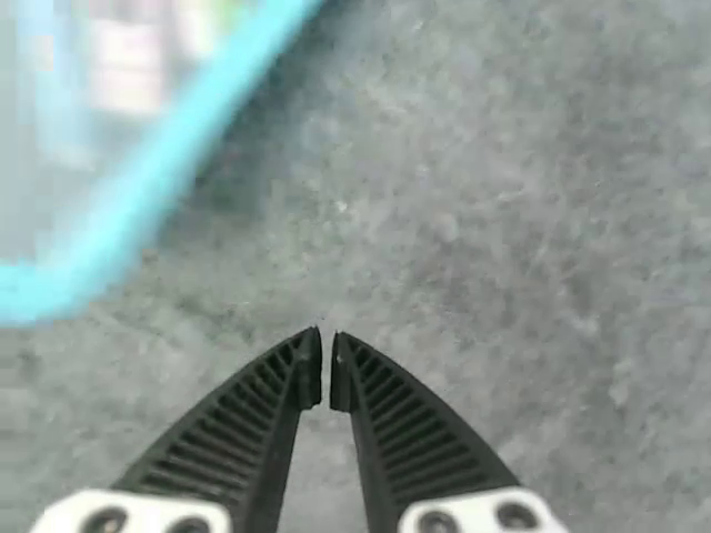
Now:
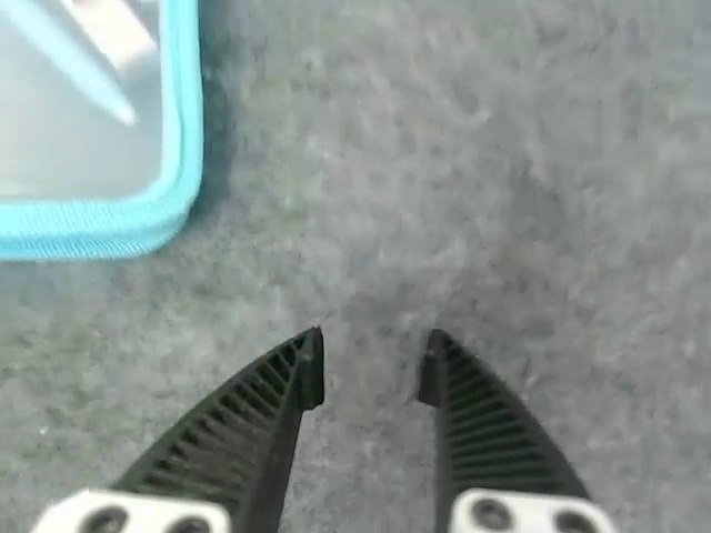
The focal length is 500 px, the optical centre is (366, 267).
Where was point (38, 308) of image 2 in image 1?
[130, 383]
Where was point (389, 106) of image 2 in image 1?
[502, 279]
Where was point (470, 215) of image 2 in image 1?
[536, 406]
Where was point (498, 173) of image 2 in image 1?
[578, 374]
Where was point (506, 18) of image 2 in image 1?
[652, 219]
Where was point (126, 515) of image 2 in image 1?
on the gripper
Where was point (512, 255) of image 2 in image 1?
[559, 454]
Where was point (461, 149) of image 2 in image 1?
[553, 341]
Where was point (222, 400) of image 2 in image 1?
on the gripper
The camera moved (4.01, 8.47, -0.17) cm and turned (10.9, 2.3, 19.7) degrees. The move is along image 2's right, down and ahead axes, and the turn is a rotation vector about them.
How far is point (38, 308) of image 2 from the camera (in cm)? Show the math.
Same point in image 1: (130, 383)
Lens distortion: small
Corrected for the turn = (130, 383) rotated by (-10.9, -2.3, -19.7) degrees = (161, 578)
Parallax in y = 578 - 308 = 270 px
Pixels from centre = 578 - 267 = 311 px
Depth = (focal length * move down - pixels from centre * move ahead) / parallax = (500 * 8.47 - 311 * (-0.17)) / 270 = (4235 - (-52.87)) / 270 = 4287.87 / 270 = 15.9 cm
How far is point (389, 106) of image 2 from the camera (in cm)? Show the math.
Same point in image 1: (502, 279)
Lens distortion: small
Corrected for the turn = (502, 279) rotated by (-10.9, -2.3, -19.7) degrees = (495, 329)
Parallax in y = 329 - 106 = 223 px
Pixels from centre = 329 - 267 = 62 px
Depth = (focal length * move down - pixels from centre * move ahead) / parallax = (500 * 8.47 - 62 * (-0.17)) / 223 = (4235 - (-10.54)) / 223 = 4245.54 / 223 = 19.0 cm
